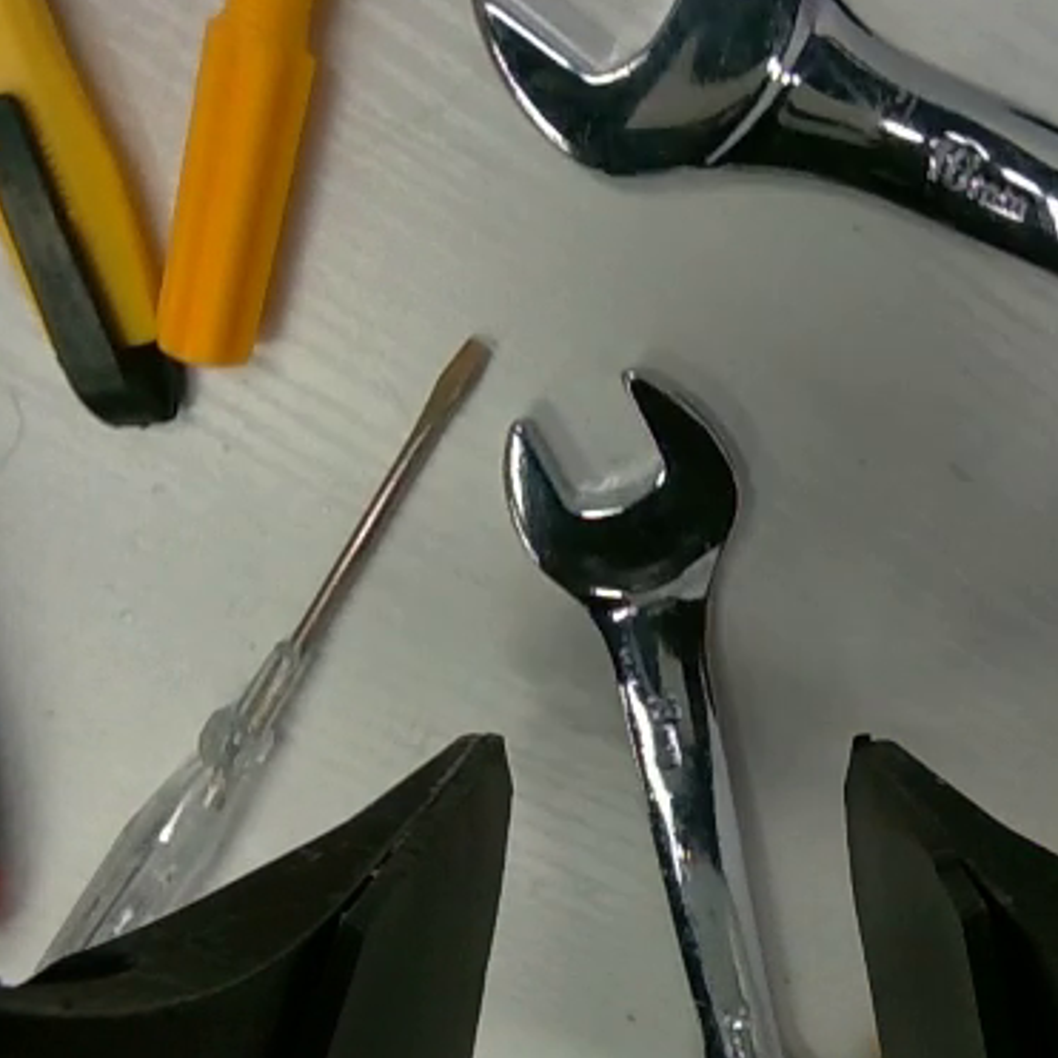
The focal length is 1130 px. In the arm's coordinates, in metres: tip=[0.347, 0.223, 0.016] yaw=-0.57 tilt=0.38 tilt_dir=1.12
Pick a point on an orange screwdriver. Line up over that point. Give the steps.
Orange screwdriver: pixel (255, 86)
Going straight down, the gripper lands at: (675, 725)
Gap right in the picture ≈ -0.043 m
Gap up in the picture ≈ 0.082 m
Picture right, in the arm's axes = (cos(yaw), sin(yaw)) = (cos(-0.57), sin(-0.57)) = (0.842, -0.540)
Picture up, in the arm's axes = (-sin(yaw), cos(yaw)) = (0.540, 0.842)
Move = gap right · picture right + gap up · picture up = -0.043 · (0.842, -0.540) + 0.082 · (0.540, 0.842) = (0.008, 0.092) m
Target = tip + move = (0.347, 0.223) + (0.008, 0.092) = (0.355, 0.315) m
Distance to move = √(0.008² + 0.092²) = 0.092 m
Lined up before the move (within 0.02 m)? 0.092 ≥ 0.02, so no
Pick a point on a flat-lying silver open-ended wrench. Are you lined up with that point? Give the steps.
Flat-lying silver open-ended wrench: pixel (634, 563)
Going straight down, the gripper lands at: (675, 725)
Gap right in the picture ≈ -0.005 m
Gap up in the picture ≈ 0.025 m
Picture right, in the arm's axes = (cos(yaw), sin(yaw)) = (cos(-0.57), sin(-0.57)) = (0.842, -0.540)
Picture up, in the arm's axes = (-sin(yaw), cos(yaw)) = (0.540, 0.842)
Move = gap right · picture right + gap up · picture up = -0.005 · (0.842, -0.540) + 0.025 · (0.540, 0.842) = (0.009, 0.024) m
Target = tip + move = (0.347, 0.223) + (0.009, 0.024) = (0.356, 0.247) m
Distance to move = √(0.009² + 0.024²) = 0.026 m
Lined up (within 0.02 m)? 0.026 ≥ 0.02, so no
